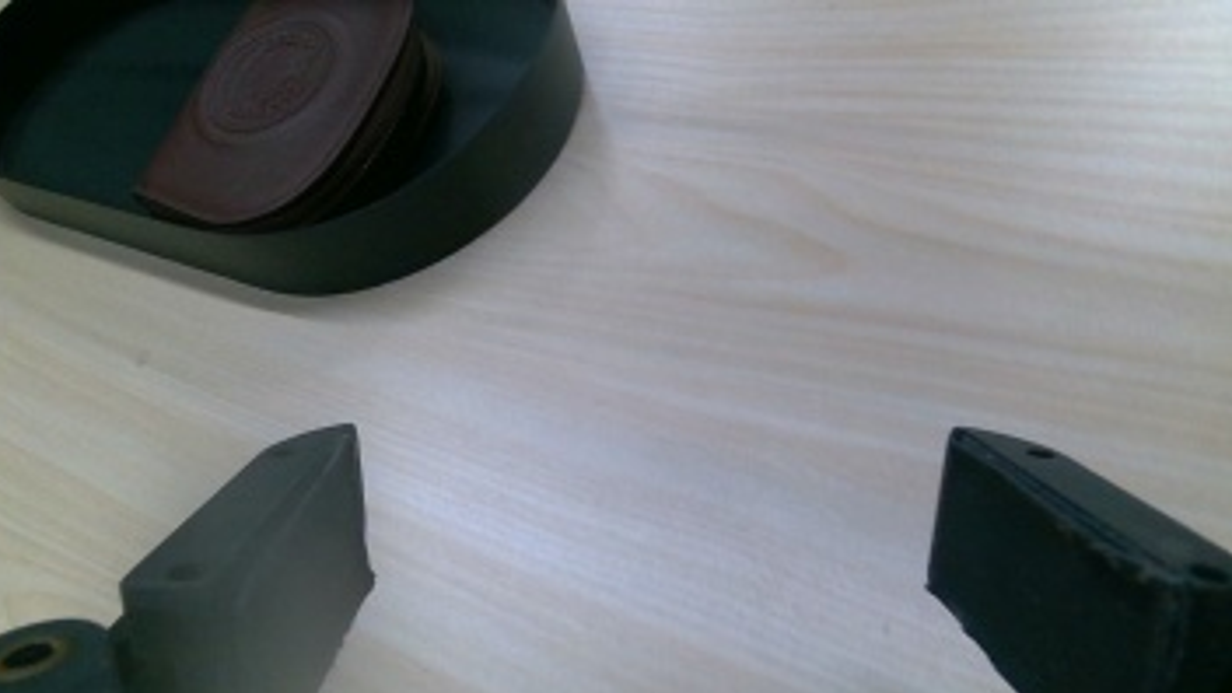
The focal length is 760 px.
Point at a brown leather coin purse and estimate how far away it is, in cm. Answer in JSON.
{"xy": [299, 124], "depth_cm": 23.6}
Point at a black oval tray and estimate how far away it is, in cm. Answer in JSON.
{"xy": [71, 78], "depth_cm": 36.1}
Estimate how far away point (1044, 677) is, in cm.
7.9
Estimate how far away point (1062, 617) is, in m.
0.076
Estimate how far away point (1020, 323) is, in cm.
17.5
